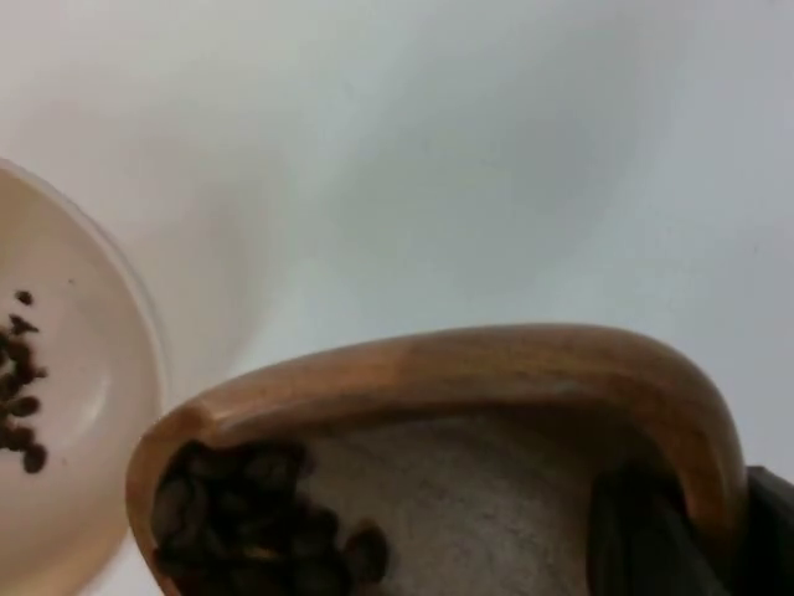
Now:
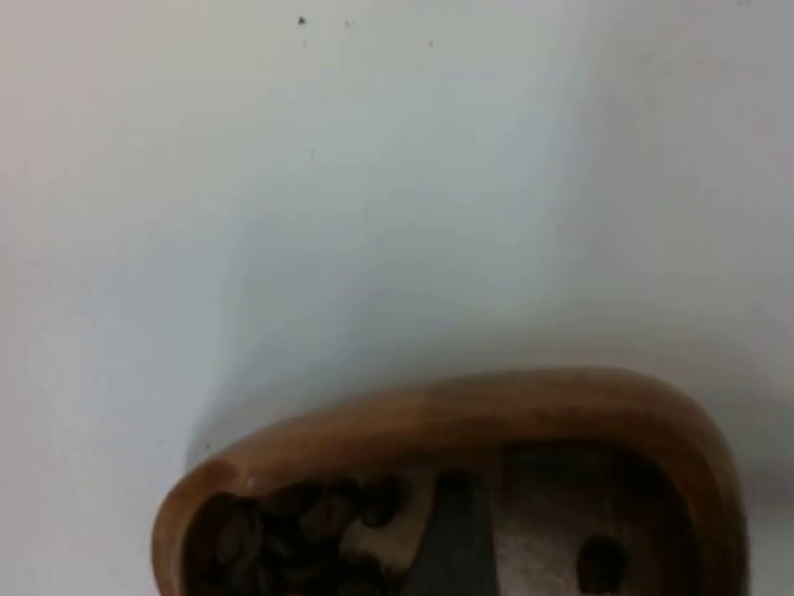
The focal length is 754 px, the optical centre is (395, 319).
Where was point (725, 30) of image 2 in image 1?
out of view
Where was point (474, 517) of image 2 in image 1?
on the gripper
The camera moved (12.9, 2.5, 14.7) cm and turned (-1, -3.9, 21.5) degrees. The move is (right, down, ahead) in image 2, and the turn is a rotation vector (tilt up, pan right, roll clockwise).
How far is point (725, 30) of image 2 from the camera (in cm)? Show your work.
Match in image 1: out of view, so can't triangulate
Depth by eye ≈ 12.7 cm
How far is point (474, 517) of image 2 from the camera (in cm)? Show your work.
Match in image 1: it moves with the camera, so can't triangulate
Depth by eye ≈ 10.0 cm
